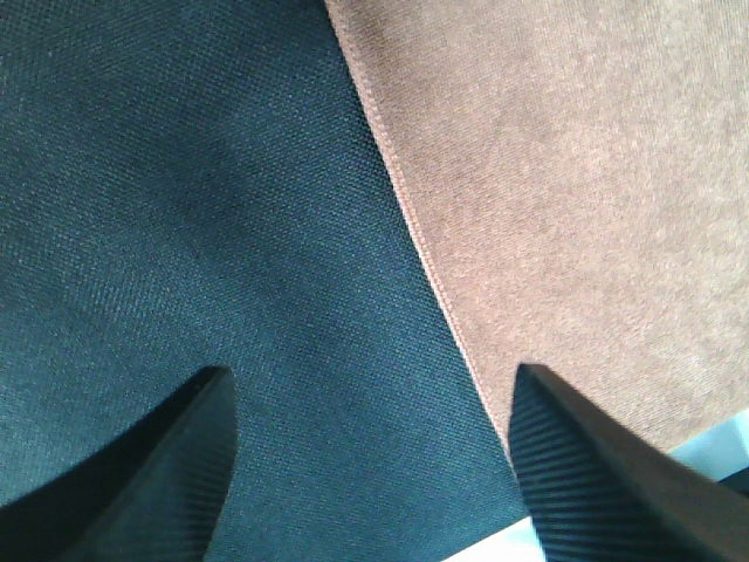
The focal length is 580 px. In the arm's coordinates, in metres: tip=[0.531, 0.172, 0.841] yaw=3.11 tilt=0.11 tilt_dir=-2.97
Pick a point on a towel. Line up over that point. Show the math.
Towel: pixel (585, 176)
Spot straight below the gripper: (336, 244)
Offset right in the picture ≈ 0.097 m
Offset up in the picture ≈ 0.026 m
Picture right, in the arm's axes = (cos(yaw), sin(yaw)) = (cos(3.11), sin(3.11)) = (-1.000, 0.032)
Picture up, in the arm's axes = (-sin(yaw), cos(yaw)) = (-0.032, -1.000)
Move = offset right × picture right + offset up × picture up = 0.097 × (-1.000, 0.032) + 0.026 × (-0.032, -1.000) = (-0.098, -0.023) m
New position = tip + move = (0.531, 0.172) + (-0.098, -0.023) = (0.433, 0.149) m
Distance to move = √((-0.098)² + (-0.023)²) = 0.101 m
Lined up before the move (within 0.02 m)? 0.101 ≥ 0.02, so no
